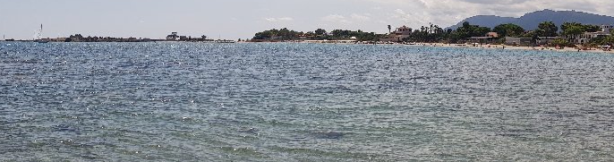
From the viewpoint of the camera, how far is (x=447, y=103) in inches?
972

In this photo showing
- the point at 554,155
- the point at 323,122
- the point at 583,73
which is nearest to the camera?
the point at 554,155

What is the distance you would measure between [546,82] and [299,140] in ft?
88.7

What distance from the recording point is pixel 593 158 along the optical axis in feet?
40.7

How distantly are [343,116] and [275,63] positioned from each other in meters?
53.5

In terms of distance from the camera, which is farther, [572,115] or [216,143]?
[572,115]

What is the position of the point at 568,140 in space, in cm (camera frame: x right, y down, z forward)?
(622, 141, 1484)

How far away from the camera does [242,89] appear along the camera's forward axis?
32103mm

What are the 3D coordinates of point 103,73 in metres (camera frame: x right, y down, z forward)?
(-14.65, -0.56, 49.81)

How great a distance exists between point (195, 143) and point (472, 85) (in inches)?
955

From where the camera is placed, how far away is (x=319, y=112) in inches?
836

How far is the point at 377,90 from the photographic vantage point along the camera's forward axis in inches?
1221

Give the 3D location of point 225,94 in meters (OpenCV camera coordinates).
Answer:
(-3.46, 0.58, 29.39)

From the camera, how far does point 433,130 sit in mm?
16873

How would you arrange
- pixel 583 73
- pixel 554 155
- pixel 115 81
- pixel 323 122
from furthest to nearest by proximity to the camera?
pixel 583 73 > pixel 115 81 > pixel 323 122 > pixel 554 155

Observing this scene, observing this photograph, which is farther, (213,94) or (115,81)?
(115,81)

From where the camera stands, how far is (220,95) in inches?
1137

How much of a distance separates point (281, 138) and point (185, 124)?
3745mm

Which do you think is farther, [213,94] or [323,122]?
[213,94]

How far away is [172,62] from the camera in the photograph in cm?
8034

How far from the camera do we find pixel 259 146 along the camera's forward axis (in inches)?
571

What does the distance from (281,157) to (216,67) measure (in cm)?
5147

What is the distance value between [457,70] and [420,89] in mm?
26729
